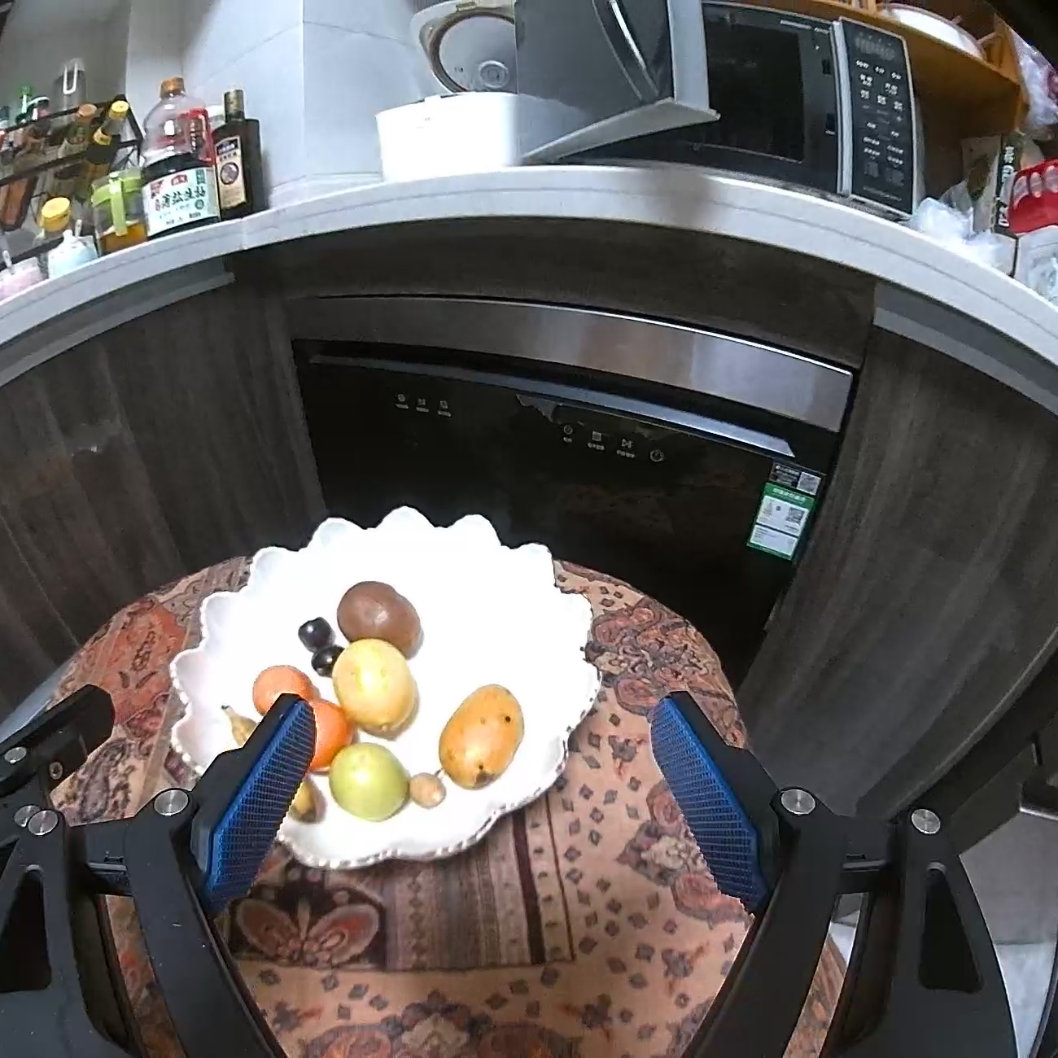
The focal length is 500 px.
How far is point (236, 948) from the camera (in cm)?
20.6
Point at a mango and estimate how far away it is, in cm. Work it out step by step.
Position in the image: (479, 736)
Edges: (451, 779), (514, 695)
Apparent size = √((514 − 451)² + (779 − 695)²) = 105 px
True size ≈ 6.5 cm
Depth = focal length × true size / apparent size = 500 × 6.5 / 105 = 31.0 cm
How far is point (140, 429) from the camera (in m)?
0.456
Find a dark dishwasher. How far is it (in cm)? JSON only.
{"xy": [557, 472], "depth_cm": 47.5}
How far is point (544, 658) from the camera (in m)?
0.332
